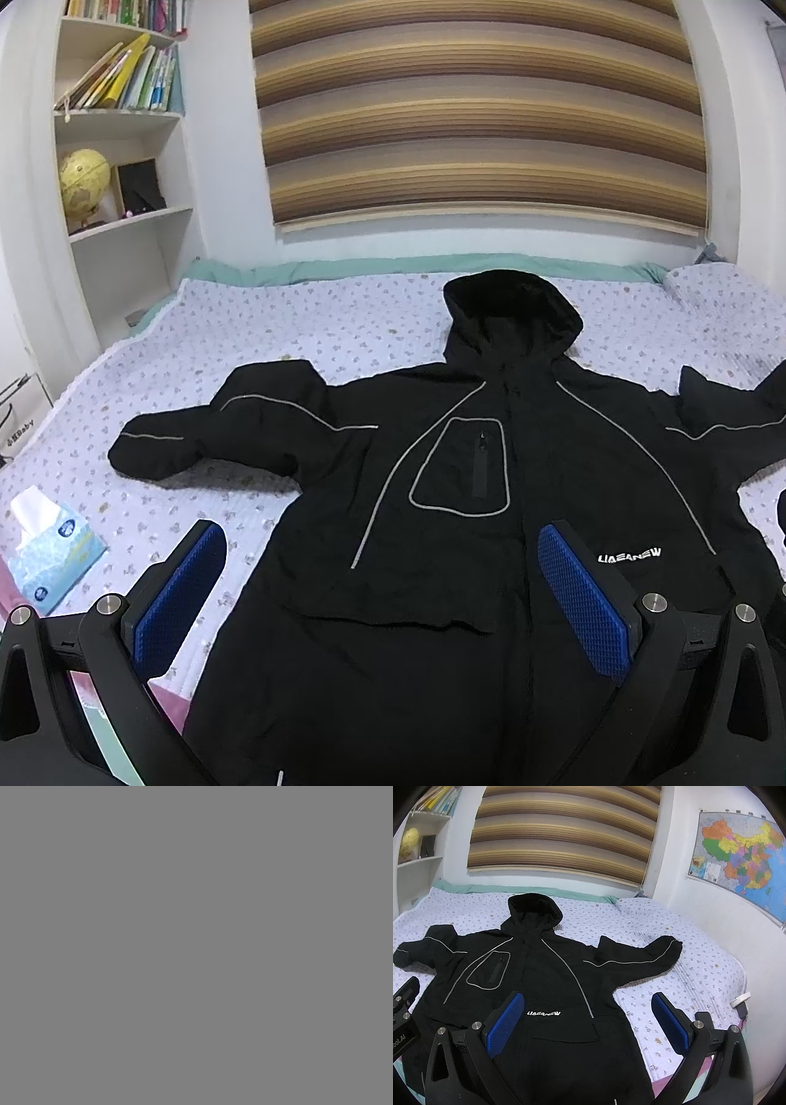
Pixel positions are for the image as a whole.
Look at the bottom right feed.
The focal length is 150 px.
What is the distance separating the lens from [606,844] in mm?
890

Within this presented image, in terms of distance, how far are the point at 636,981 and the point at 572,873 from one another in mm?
857

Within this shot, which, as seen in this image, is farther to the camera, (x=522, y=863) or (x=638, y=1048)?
(x=522, y=863)

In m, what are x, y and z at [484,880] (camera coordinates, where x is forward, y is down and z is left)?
(0.859, -0.507, 0.793)

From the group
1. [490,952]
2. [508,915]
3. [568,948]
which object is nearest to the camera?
[490,952]

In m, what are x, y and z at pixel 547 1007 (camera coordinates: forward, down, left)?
(0.323, 0.138, 0.095)

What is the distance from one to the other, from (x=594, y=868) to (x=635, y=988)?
2.907 feet

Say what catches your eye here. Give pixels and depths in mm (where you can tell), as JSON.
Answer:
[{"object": "wall map", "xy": [741, 857]}, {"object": "black hooded jacket", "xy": [540, 972], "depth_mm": 416}, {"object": "white charger", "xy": [740, 999]}]

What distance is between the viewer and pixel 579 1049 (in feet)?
0.81

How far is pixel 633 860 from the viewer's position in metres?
0.99

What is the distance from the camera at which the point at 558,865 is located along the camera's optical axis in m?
0.92

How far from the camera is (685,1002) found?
0.41m

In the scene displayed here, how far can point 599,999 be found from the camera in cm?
37.4

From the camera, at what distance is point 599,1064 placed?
0.22m

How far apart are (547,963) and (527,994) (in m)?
0.14

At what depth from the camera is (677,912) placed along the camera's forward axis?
0.98 metres

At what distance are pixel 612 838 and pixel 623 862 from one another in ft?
0.69

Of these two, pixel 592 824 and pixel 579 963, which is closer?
pixel 579 963
